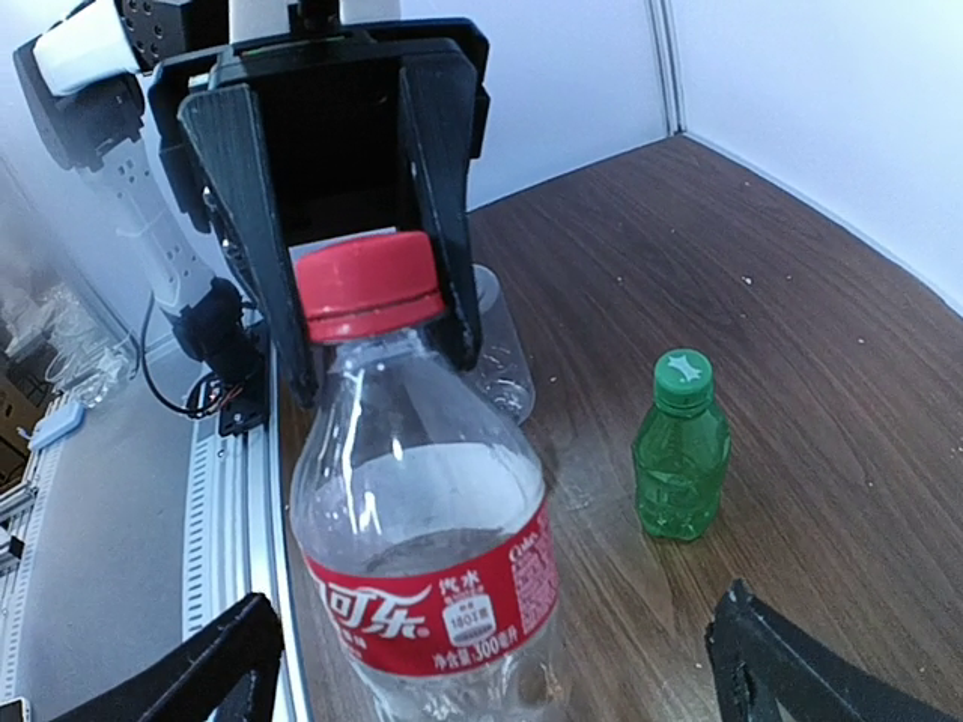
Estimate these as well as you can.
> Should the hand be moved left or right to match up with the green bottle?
right
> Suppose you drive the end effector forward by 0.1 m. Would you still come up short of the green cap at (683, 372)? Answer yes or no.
Yes
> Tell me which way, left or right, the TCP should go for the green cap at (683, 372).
right
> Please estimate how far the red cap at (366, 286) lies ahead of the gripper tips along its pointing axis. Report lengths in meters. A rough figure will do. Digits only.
0.03
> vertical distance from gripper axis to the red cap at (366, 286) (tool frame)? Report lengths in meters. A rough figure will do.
up: 0.06
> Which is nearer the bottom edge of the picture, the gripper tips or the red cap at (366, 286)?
The gripper tips
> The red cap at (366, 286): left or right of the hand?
left
